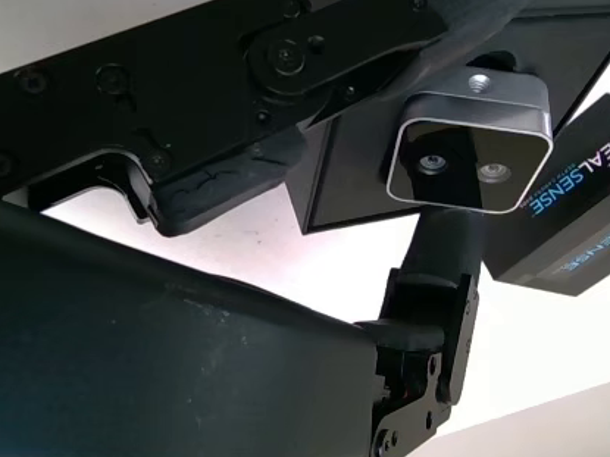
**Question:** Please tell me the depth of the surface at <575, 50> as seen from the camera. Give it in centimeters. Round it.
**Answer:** 15 centimeters.

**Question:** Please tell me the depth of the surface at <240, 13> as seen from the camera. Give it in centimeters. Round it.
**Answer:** 9 centimeters.

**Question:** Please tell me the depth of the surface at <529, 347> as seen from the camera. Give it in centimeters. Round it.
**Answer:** 52 centimeters.

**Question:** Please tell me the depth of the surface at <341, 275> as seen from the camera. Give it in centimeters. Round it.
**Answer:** 30 centimeters.

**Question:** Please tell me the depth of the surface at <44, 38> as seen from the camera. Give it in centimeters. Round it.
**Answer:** 15 centimeters.

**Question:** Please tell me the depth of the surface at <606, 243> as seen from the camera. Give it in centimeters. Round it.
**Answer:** 27 centimeters.

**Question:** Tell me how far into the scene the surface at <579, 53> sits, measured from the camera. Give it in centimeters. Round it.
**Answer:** 16 centimeters.

